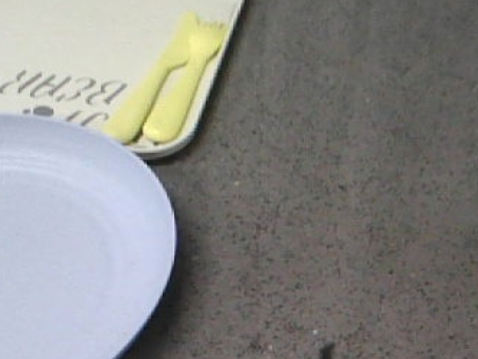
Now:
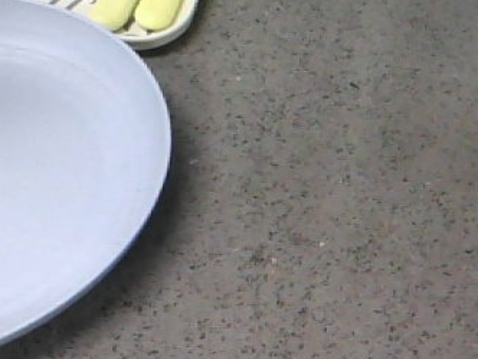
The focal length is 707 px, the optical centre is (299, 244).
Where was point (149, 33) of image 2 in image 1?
[156, 145]
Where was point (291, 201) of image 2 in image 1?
[286, 292]
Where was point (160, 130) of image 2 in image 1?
[166, 231]
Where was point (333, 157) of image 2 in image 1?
[324, 252]
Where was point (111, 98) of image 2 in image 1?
[121, 202]
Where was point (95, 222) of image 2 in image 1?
[105, 315]
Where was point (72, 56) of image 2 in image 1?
[86, 166]
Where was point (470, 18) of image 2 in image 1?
[446, 127]
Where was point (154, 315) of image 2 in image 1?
out of view
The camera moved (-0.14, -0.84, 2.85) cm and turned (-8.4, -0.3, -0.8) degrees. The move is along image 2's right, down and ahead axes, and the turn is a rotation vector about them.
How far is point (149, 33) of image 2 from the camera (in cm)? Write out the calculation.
Match in image 1: (156, 145)
Lens distortion: small
With the camera's turn undone = (156, 145) rotated by (8.4, 0.3, 0.8) degrees = (157, 34)
Disparity in x = 157 − 149 = 8 px, too small to triangulate
Depth ≈ 42.0 cm
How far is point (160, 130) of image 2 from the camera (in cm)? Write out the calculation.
Match in image 1: (166, 231)
Lens distortion: small
With the camera's turn undone = (166, 231) rotated by (8.4, 0.3, 0.8) degrees = (169, 124)
Disparity in x = 169 − 160 = 9 px, too small to triangulate
Depth ≈ 34.7 cm
